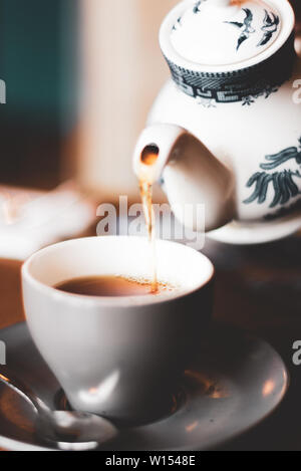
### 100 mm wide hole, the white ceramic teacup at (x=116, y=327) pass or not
yes

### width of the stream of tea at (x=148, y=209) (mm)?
about 5 mm

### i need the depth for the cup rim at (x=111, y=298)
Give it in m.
about 0.393 m

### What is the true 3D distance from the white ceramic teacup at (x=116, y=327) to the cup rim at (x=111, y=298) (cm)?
about 1.3 cm

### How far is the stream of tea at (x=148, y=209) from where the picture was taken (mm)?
about 465 mm

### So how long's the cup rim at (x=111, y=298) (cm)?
about 8.2 cm

